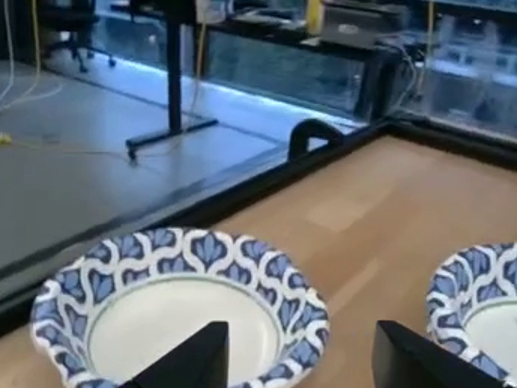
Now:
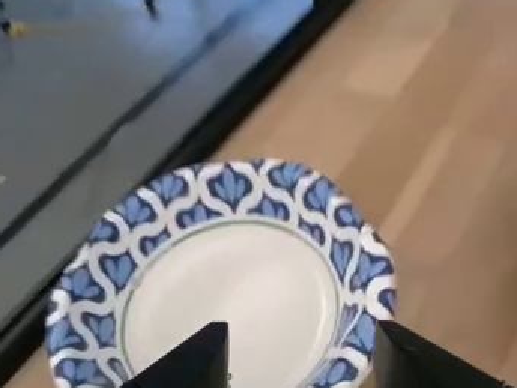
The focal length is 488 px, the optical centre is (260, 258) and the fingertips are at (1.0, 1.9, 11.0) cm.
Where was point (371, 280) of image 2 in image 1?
[312, 321]
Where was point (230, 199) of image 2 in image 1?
[206, 259]
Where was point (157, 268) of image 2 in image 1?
[129, 298]
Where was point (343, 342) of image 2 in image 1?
[286, 357]
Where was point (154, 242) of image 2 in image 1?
[134, 276]
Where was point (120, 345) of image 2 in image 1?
[87, 341]
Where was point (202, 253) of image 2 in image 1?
[170, 296]
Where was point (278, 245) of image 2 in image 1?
[236, 302]
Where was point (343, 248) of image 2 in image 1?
[291, 304]
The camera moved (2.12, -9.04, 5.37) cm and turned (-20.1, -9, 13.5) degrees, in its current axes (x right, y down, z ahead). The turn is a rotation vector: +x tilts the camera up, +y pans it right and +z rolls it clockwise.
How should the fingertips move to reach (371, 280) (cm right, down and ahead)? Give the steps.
Same point in image 1: (312, 321)
Lens distortion: small
Without the rotation = (312, 321) rotated by (20.1, 9, -13.5) degrees = (387, 124)
Disparity in y = 124 - 280 = -156 px
Pixels from centre = 124 - 258 = -134 px
Depth = (focal length · move down - pixels from centre · move ahead) / disparity = (488 · (-9.04) - (-134) · 5.37) / (-156) = (-4411.52 - (-719.58)) / (-156) = -3691.94 / (-156) = 23.7 cm
Right of the camera = (x - centre x) · depth / focal length = (371 - 260) · 23.7 / 488 = 5.4 cm
Down from the camera = (y - centre y) · depth / focal length = (280 - 258) · 23.7 / 488 = 1.1 cm
Offset = (right, down, depth) - fingertips = (5.4, 1.1, 23.7) - (1.0, 1.9, 11.0) = (4.4, -0.8, 12.7) cm
Is that point where the fingertips would close? no
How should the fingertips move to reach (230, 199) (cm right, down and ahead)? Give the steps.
Same point in image 1: (206, 259)
Lens distortion: small
Without the rotation = (206, 259) rotated by (20.1, 9, -13.5) degrees = (263, 87)
Disparity in y = 87 - 199 = -112 px
Pixels from centre = 87 - 258 = -171 px
Depth = (focal length · move down - pixels from centre · move ahead) / disparity = (488 · (-9.04) - (-171) · 5.37) / (-112) = (-4411.52 - (-918.27)) / (-112) = -3493.25 / (-112) = 31.2 cm
Right of the camera = (x - centre x) · depth / focal length = (230 - 260) · 31.2 / 488 = -1.9 cm
Down from the camera = (y - centre y) · depth / focal length = (199 - 258) · 31.2 / 488 = -3.8 cm
Offset = (right, down, depth) - fingertips = (-1.9, -3.8, 31.2) - (1.0, 1.9, 11.0) = (-2.9, -5.7, 20.2) cm
Is that point where the fingertips would close? no
